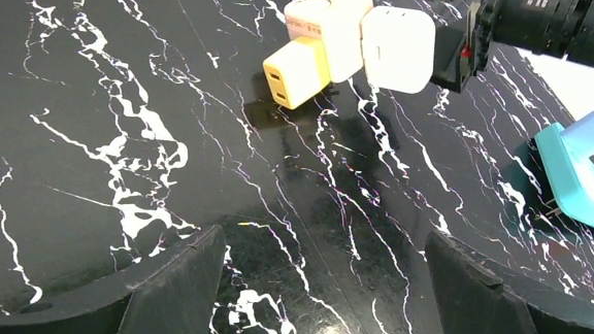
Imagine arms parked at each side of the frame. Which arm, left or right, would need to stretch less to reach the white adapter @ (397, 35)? right
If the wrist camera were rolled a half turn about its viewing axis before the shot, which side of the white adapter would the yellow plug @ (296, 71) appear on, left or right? right
